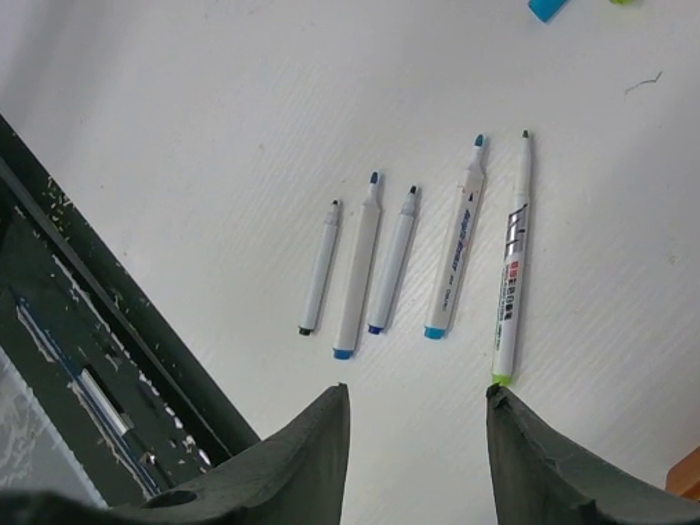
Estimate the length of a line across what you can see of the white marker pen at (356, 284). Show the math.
Real span ~ 10.9 cm
Edge pixels: (342, 358), (378, 176)
Apparent span = sqrt((378 - 342)**2 + (358 - 176)**2) = 186 px
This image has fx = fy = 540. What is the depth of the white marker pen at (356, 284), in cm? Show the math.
Depth = focal length * real span / apparent span = 540 * 10.9 / 186 = 31.6 cm
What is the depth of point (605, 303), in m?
0.26
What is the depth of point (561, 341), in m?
0.27
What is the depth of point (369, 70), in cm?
31.2
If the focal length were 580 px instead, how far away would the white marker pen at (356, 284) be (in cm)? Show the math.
Depth = focal length * real span / apparent span = 580 * 10.9 / 186 = 34.0 cm
